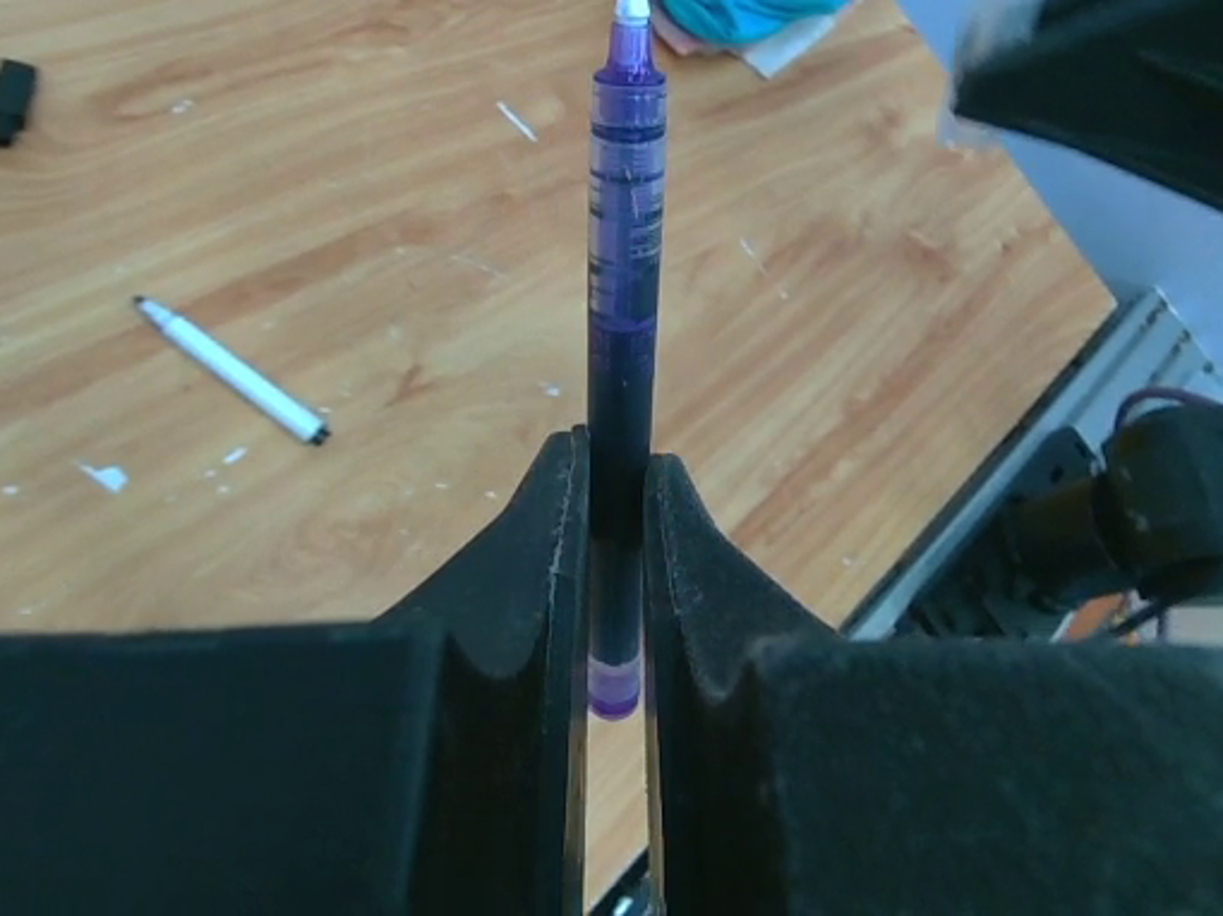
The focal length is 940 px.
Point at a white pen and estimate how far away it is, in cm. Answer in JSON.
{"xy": [173, 327], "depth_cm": 34.3}
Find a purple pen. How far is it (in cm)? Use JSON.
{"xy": [627, 161], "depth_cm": 11.4}
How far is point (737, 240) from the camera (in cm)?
51.8
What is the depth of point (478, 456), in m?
0.39
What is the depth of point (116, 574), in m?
0.31
